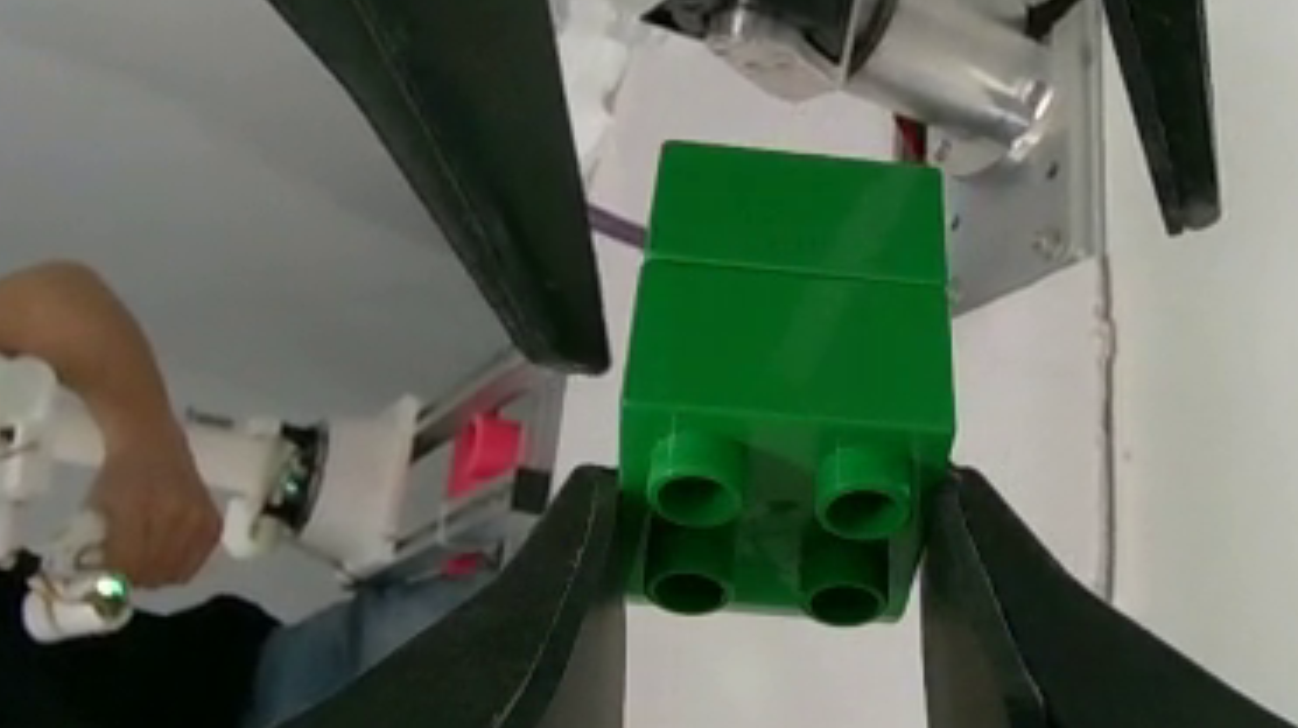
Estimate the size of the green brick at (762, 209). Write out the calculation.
Real span ≈ 3.1 cm
Edge pixels: (657, 199), (942, 227)
Apparent span = √((942 − 657)² + (227 − 199)²) = 286 px
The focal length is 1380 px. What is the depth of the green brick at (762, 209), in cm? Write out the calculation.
Distance = focal length × real span ÷ apparent span = 1380 × 3.1 ÷ 286 = 15.0 cm
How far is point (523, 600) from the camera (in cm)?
10.3
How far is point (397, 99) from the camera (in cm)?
14.4
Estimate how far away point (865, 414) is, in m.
0.13
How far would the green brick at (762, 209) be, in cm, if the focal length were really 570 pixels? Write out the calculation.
Distance = focal length × real span ÷ apparent span = 570 × 3.1 ÷ 286 = 6.2 cm
